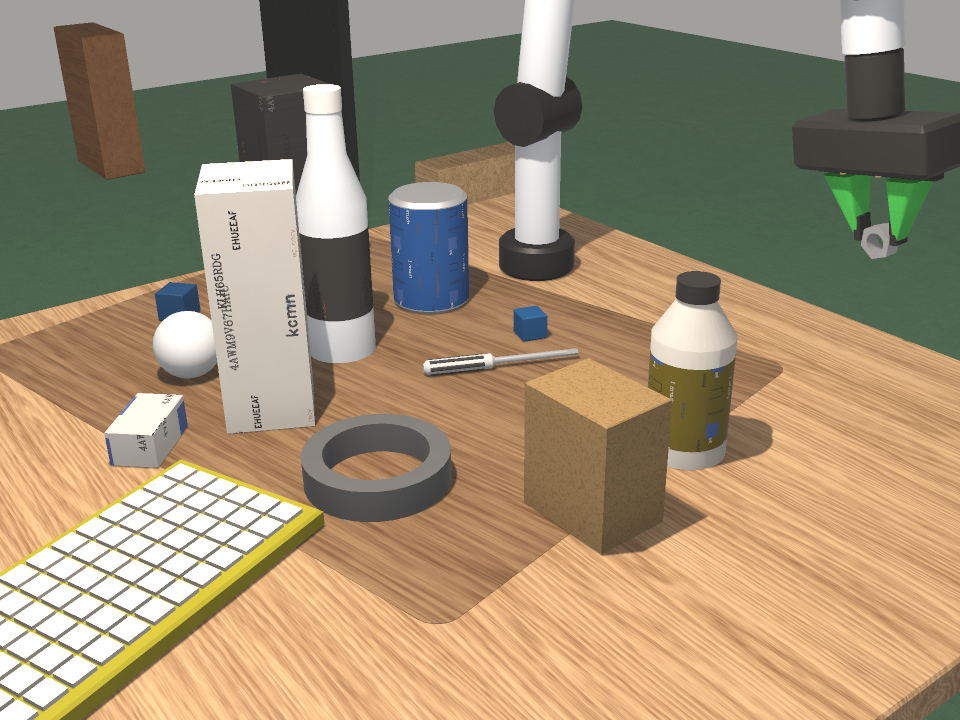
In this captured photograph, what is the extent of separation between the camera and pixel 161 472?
0.753 metres

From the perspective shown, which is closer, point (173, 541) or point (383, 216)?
point (173, 541)

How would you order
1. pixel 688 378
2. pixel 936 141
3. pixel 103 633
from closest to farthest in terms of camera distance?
pixel 103 633 → pixel 688 378 → pixel 936 141

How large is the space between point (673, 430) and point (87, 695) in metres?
0.417

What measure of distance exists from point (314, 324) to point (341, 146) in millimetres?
156

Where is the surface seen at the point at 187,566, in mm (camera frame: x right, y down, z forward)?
(-178, 126, 652)

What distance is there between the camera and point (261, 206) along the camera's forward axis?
0.751m

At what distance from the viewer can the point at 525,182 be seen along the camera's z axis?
1.067 m

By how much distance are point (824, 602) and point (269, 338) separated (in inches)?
16.77

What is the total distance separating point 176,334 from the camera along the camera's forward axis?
87.8 cm

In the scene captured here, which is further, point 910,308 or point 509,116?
point 910,308

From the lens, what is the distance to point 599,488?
2.181 feet

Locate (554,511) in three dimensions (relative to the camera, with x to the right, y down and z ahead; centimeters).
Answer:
(4.9, 10.1, 71.1)

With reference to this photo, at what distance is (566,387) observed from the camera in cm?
68.8

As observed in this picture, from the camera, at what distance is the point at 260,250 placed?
76.5 centimetres

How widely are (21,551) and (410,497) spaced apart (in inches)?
10.01

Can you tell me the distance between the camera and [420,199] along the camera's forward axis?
98.6cm
